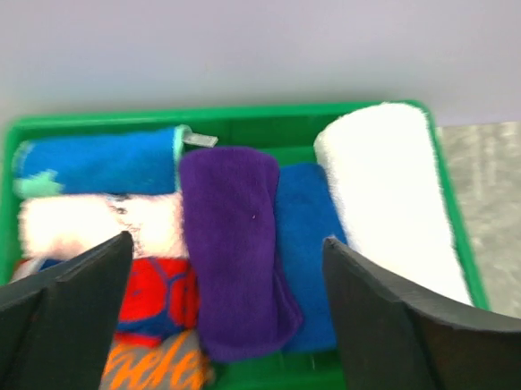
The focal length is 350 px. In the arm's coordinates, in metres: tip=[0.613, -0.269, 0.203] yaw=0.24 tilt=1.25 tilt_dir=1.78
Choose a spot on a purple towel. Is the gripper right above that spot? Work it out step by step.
Purple towel: pixel (251, 314)
Spot straight below the gripper: (213, 283)
Offset right in the picture ~ 0.028 m
Offset up in the picture ~ -0.021 m
Picture right, in the arm's axes = (cos(yaw), sin(yaw)) = (cos(0.24), sin(0.24)) = (0.971, 0.238)
Picture up, in the arm's axes = (-sin(yaw), cos(yaw)) = (-0.238, 0.971)
Move = offset right * picture right + offset up * picture up = 0.028 * (0.971, 0.238) + (-0.021) * (-0.238, 0.971) = (0.032, -0.014) m
New position = tip + move = (0.613, -0.269) + (0.032, -0.014) = (0.645, -0.283) m
Length of the move = sqrt(0.032**2 + (-0.014)**2) = 0.035 m
Lined up (within 0.02 m)? 0.035 >= 0.02, so no
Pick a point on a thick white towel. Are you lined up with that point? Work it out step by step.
Thick white towel: pixel (59, 226)
Spot straight below the gripper: (213, 283)
Offset right in the picture ~ -0.119 m
Offset up in the picture ~ 0.039 m
Picture right, in the arm's axes = (cos(yaw), sin(yaw)) = (cos(0.24), sin(0.24)) = (0.971, 0.238)
Picture up, in the arm's axes = (-sin(yaw), cos(yaw)) = (-0.238, 0.971)
Move = offset right * picture right + offset up * picture up = -0.119 * (0.971, 0.238) + 0.039 * (-0.238, 0.971) = (-0.125, 0.010) m
New position = tip + move = (0.613, -0.269) + (-0.125, 0.010) = (0.488, -0.259) m
Length of the move = sqrt((-0.125)**2 + 0.010**2) = 0.125 m
Lined up (within 0.02 m)? 0.125 >= 0.02, so no
